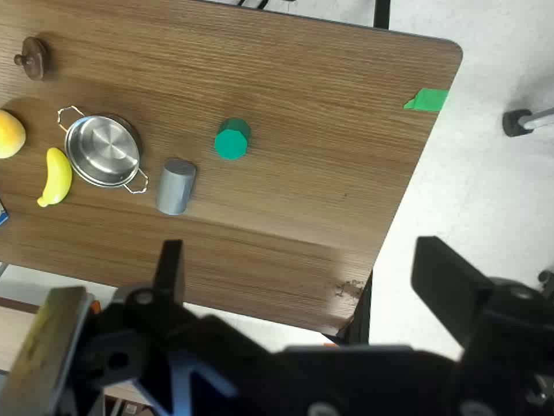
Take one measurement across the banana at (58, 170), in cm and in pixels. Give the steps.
True span ≈ 7.4 cm
Edge pixels: (51, 203), (62, 152)
Apparent span = √((62 - 51)² + (203 - 152)²) = 52 px
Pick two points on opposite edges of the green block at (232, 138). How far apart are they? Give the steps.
True span ≈ 3.8 cm
Edge pixels: (216, 135), (248, 142)
Apparent span = √((248 - 216)² + (142 - 135)²) = 33 px
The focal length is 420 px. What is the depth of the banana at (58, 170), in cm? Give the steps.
Depth = focal length · true span / apparent span = 420 · 7.4 / 52 = 59.8 cm
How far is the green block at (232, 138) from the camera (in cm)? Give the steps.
Depth = focal length · true span / apparent span = 420 · 3.8 / 33 = 48.4 cm
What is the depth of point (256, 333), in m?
1.667
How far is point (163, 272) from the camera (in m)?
0.130
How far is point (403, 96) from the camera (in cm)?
47.4
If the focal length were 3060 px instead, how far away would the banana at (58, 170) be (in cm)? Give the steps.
Depth = focal length · true span / apparent span = 3060 · 7.4 / 52 = 435.5 cm
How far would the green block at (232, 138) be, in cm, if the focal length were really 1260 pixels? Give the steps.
Depth = focal length · true span / apparent span = 1260 · 3.8 / 33 = 145.1 cm
